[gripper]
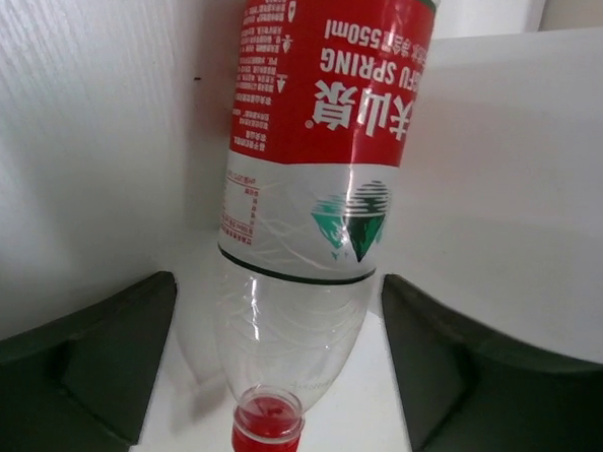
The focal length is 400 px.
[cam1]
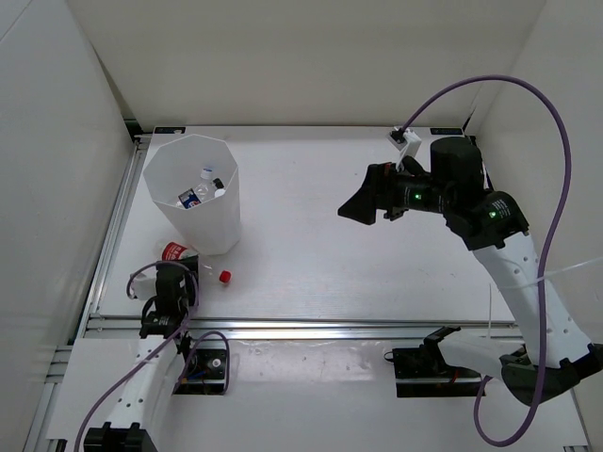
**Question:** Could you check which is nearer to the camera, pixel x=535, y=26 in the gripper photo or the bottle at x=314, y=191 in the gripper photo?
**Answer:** The bottle at x=314, y=191 in the gripper photo.

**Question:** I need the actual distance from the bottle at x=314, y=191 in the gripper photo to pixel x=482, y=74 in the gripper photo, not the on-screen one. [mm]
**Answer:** About 98 mm.

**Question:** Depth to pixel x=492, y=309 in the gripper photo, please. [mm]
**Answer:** About 152 mm.

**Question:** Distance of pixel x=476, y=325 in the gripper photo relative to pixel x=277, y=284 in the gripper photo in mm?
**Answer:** About 64 mm.

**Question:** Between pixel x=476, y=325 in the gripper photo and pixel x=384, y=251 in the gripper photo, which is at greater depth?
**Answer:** Pixel x=384, y=251 in the gripper photo.

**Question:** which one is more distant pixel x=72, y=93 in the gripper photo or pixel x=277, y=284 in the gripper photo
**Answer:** Pixel x=277, y=284 in the gripper photo.

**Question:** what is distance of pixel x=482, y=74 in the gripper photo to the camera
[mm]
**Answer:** About 168 mm.

